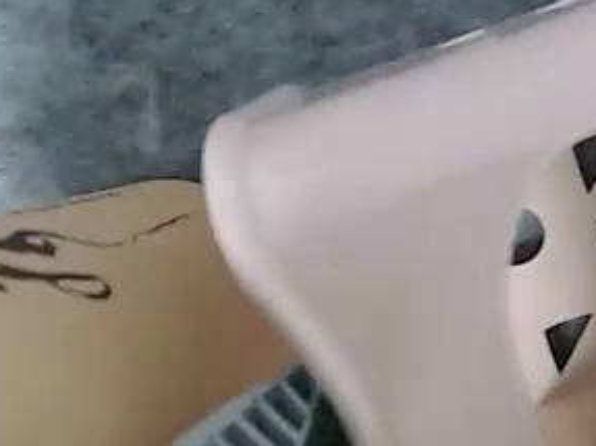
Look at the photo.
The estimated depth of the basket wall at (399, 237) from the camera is 9.9 centimeters.
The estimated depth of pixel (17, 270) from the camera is 11.5 centimeters.
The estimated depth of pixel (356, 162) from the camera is 9.8 centimeters.
